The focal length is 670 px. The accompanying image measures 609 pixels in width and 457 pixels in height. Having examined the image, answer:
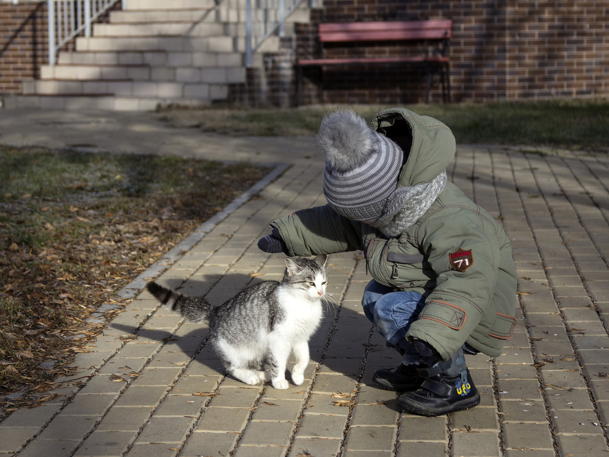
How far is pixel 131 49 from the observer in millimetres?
14743

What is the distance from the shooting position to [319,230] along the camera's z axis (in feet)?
11.4

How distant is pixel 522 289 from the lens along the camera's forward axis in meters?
4.71

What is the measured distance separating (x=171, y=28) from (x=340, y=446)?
44.4ft

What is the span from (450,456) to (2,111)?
13392 millimetres

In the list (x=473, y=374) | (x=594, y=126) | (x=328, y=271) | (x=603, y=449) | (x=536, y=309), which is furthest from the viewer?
(x=594, y=126)

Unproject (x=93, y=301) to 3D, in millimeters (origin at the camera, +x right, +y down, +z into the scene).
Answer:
(-1455, 505, 4614)

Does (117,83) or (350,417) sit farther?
(117,83)

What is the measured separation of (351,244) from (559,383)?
1278 mm

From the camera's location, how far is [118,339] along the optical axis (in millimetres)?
4038

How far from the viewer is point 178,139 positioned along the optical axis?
1075 centimetres

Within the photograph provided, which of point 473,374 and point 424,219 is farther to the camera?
point 473,374

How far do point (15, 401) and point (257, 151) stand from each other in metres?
6.97

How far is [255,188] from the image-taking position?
7694mm

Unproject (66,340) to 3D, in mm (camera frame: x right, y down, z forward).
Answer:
(-1421, 671, 4004)

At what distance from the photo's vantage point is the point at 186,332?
13.8ft

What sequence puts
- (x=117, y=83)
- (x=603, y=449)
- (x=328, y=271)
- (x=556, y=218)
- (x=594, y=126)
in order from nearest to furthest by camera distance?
(x=603, y=449)
(x=328, y=271)
(x=556, y=218)
(x=594, y=126)
(x=117, y=83)

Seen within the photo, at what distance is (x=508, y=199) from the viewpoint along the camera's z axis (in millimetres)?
7087

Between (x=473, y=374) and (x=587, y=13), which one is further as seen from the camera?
(x=587, y=13)

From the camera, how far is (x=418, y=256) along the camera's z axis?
118 inches

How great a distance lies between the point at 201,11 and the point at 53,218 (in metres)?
10.1

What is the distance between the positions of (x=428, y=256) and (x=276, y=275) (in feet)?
7.44

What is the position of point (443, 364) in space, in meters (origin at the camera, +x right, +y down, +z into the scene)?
(0.66, 0.64, 3.14)
